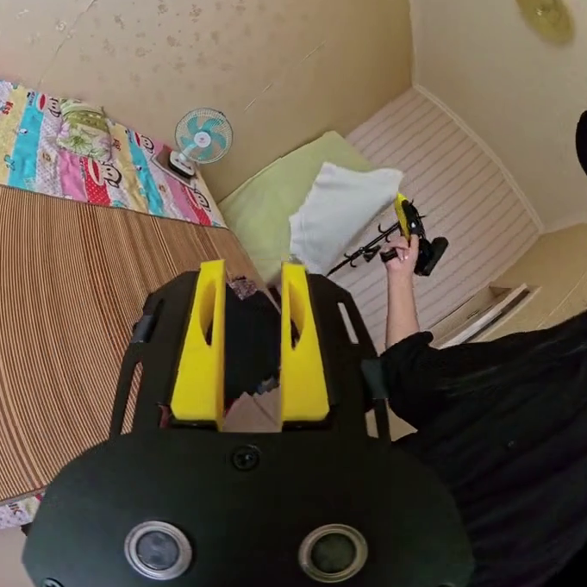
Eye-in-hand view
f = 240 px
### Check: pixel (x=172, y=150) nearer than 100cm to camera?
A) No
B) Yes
A

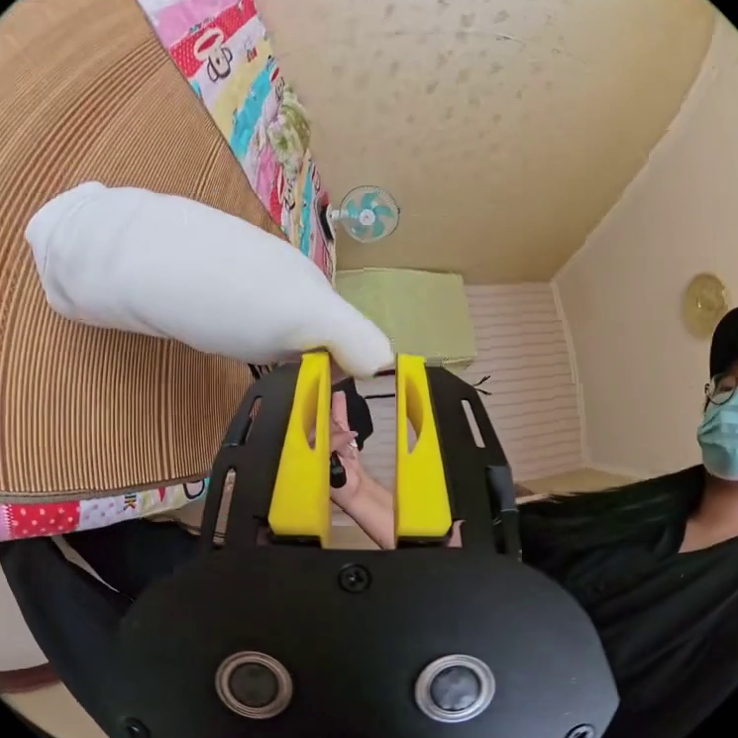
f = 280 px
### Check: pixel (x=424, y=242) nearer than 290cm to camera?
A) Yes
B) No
A

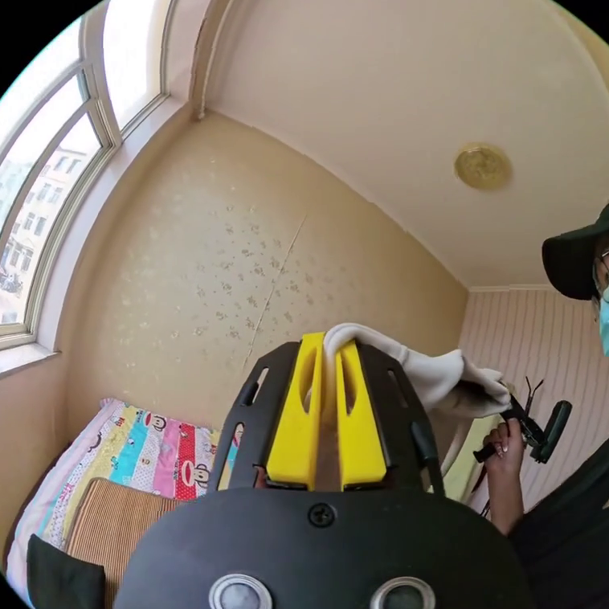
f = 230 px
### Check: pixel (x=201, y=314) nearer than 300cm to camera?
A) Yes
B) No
A

